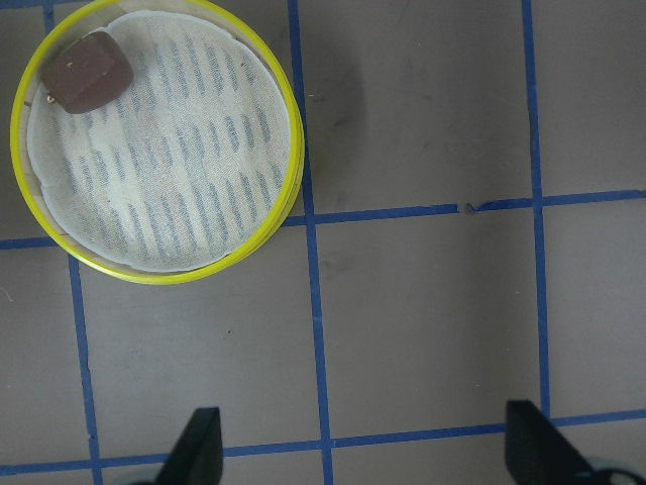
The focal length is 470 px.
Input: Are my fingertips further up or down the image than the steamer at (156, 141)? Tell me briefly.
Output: The fingertips are further down in the image.
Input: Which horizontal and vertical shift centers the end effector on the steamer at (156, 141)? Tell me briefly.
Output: Move 0.159 m left and 0.122 m up.
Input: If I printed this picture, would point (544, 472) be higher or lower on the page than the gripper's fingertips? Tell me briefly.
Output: Point (544, 472) is lower in the picture.
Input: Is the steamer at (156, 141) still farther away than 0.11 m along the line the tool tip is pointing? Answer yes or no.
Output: yes
